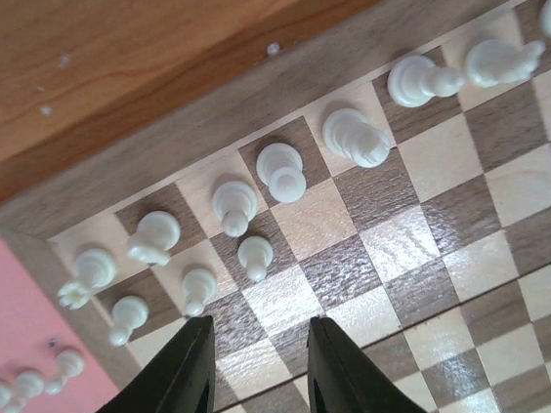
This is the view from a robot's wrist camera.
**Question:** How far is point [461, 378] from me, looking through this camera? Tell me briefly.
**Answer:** 0.207 metres from the camera.

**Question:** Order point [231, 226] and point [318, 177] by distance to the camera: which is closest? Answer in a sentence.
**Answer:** Point [231, 226] is the nearer one.

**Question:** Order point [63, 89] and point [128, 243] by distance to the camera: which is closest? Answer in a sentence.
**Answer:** Point [128, 243] sits closer.

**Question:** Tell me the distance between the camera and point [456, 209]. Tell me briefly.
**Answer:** Somewhere near 0.177 metres.

